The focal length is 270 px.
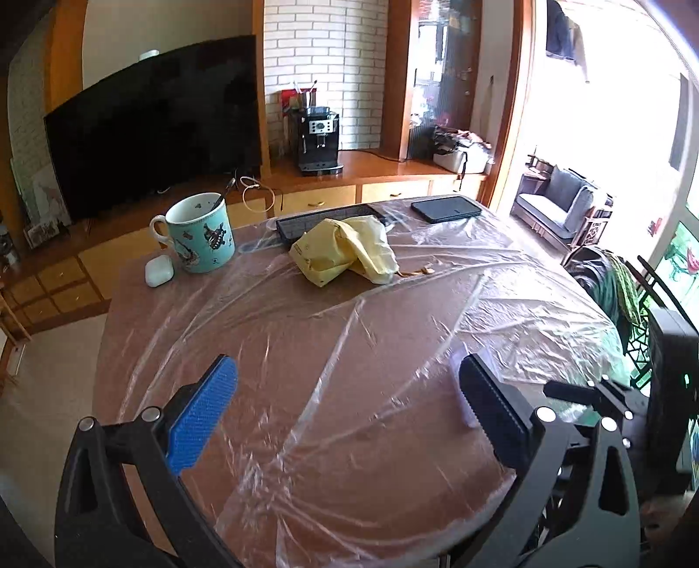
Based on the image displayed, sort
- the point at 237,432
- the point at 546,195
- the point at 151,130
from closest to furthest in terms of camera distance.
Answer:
1. the point at 237,432
2. the point at 151,130
3. the point at 546,195

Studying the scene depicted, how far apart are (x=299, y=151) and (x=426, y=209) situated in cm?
101.2

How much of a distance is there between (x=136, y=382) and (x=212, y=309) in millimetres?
123

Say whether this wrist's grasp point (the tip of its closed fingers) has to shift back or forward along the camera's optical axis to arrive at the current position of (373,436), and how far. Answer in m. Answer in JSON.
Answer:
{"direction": "forward", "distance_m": 0.058}

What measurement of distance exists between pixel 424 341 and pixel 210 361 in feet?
0.699

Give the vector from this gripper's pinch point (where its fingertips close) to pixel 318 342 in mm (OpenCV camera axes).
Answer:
(-27, 21, 124)

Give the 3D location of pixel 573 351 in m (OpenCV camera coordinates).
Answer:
(0.286, 0.085, 0.240)

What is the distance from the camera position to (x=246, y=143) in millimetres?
1149

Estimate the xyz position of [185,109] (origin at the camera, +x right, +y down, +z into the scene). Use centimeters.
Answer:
(-76.5, -83.3, 90.0)

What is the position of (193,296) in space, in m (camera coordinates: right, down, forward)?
(-0.187, 0.015, 0.290)

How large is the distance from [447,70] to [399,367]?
191.3cm

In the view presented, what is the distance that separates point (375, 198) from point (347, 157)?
392 millimetres

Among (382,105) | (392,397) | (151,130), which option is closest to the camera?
(392,397)

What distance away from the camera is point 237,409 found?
7.79 inches

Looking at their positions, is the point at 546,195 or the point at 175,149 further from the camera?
the point at 546,195

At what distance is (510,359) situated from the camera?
0.240 metres

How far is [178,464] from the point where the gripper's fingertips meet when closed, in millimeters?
93

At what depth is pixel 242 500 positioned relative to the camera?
0.139m

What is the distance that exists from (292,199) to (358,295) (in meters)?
1.059

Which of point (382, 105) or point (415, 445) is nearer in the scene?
point (415, 445)

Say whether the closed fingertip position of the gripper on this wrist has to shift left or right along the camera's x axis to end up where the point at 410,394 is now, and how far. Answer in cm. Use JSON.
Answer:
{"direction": "right", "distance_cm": 5.6}

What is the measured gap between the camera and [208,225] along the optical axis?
0.285 meters

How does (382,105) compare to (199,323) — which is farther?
(382,105)

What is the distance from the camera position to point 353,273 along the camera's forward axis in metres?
0.328

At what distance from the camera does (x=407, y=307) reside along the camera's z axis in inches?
11.47

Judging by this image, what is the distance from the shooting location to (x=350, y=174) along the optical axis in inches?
52.63

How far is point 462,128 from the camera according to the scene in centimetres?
156.8
